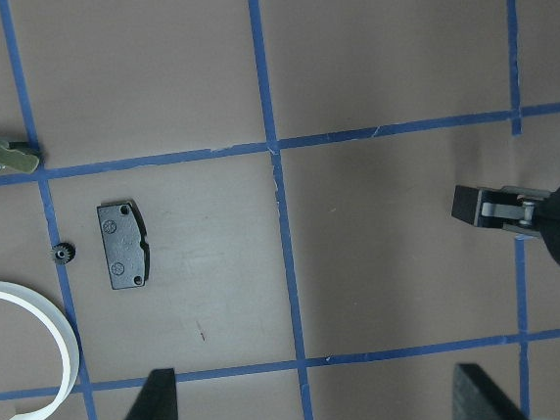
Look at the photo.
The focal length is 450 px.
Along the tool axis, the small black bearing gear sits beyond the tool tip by 30.8 centimetres.
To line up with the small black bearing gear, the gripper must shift left.
